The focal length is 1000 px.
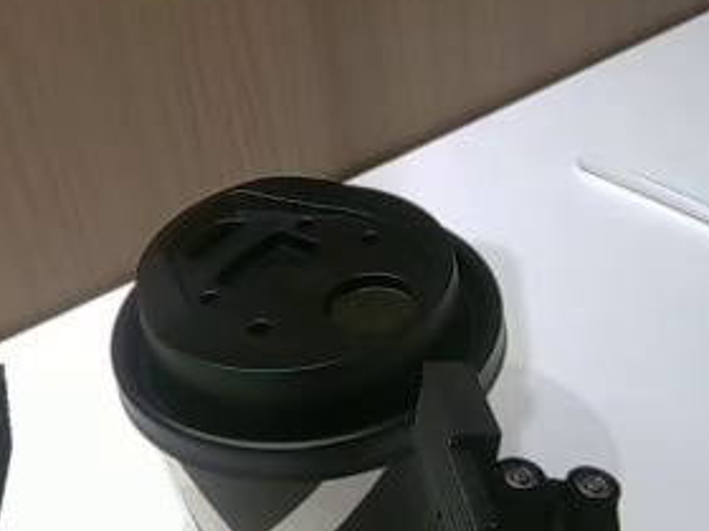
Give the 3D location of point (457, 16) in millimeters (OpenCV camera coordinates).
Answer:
(46, -114, 462)

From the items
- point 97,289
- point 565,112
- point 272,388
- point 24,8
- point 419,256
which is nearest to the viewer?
point 272,388

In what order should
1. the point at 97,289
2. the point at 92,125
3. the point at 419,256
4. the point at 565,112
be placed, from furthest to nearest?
the point at 565,112 → the point at 97,289 → the point at 92,125 → the point at 419,256

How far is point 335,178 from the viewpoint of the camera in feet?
1.516

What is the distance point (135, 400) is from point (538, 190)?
0.862 feet

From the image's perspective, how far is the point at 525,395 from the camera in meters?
0.334

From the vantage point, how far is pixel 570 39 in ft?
1.681

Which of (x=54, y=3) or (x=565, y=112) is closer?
(x=54, y=3)

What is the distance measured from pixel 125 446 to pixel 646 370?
0.174 meters

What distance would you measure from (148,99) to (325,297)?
206mm

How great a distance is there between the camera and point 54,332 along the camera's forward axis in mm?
398

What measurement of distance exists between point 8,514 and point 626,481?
0.192 m

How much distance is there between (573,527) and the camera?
0.499 feet

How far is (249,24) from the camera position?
0.399 m

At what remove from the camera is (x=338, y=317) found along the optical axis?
0.682 feet

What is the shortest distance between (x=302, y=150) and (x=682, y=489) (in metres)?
0.217

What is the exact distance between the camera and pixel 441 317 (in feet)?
0.666

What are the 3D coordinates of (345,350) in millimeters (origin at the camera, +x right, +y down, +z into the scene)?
(-2, 16, 196)

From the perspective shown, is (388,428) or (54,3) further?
(54,3)

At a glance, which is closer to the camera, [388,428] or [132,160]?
[388,428]

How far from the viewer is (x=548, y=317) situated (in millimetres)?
367

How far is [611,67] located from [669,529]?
0.296 m

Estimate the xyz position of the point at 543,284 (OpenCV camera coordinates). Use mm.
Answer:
(67, 6, 383)
